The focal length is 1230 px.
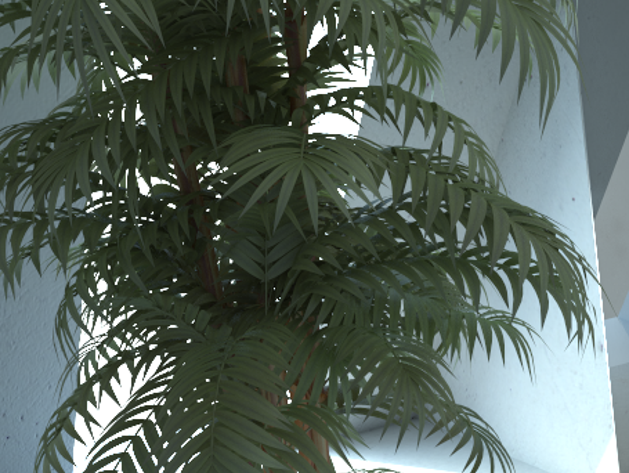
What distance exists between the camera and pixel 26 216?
1.46 metres

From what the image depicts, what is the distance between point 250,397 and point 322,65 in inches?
16.6

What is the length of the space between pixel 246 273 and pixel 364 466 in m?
2.02

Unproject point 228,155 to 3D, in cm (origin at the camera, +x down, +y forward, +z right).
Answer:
(-8, 125, -9)

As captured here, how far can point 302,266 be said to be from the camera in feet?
4.65

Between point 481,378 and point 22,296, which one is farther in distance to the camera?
point 481,378

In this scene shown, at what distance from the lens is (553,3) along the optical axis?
1.63 metres

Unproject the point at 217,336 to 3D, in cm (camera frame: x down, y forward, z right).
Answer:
(12, 152, -12)

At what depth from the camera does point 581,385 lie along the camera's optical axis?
3.05m

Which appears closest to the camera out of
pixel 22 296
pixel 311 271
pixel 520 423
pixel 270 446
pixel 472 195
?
pixel 270 446

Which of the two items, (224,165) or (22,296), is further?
(22,296)

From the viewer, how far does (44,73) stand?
2.48m

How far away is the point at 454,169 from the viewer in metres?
1.43

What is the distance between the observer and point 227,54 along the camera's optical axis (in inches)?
60.9

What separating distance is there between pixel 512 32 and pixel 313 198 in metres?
0.26

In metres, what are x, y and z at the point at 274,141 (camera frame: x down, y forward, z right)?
(-0.10, 1.23, -0.04)

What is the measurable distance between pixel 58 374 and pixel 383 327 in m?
1.73

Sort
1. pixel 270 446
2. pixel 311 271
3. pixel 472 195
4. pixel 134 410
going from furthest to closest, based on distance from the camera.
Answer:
pixel 134 410 → pixel 311 271 → pixel 472 195 → pixel 270 446

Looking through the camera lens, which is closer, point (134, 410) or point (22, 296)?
point (134, 410)

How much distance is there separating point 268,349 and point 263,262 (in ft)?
0.65

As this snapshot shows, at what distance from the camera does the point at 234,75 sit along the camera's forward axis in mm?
1562

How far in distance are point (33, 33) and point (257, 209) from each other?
354 millimetres

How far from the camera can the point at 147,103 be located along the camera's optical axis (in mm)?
1400
